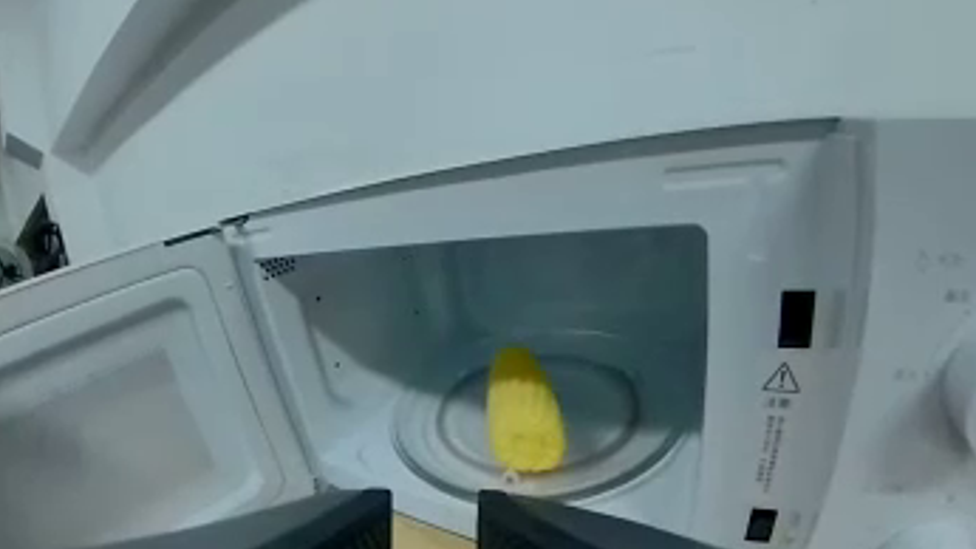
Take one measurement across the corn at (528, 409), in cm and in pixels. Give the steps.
Real size ≈ 4.8 cm
Endpoints: (488, 415), (558, 406)
Apparent size = √((558 − 488)² + (415 − 406)²) = 71 px
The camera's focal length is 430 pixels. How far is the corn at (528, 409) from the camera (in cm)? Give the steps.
Depth = focal length × real size ÷ apparent size = 430 × 4.8 ÷ 71 = 29.1 cm
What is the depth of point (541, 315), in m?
0.48
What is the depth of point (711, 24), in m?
0.37
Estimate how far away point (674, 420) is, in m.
0.29
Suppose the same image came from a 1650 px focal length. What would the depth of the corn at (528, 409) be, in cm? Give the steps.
Depth = focal length × real size ÷ apparent size = 1650 × 4.8 ÷ 71 = 111.5 cm
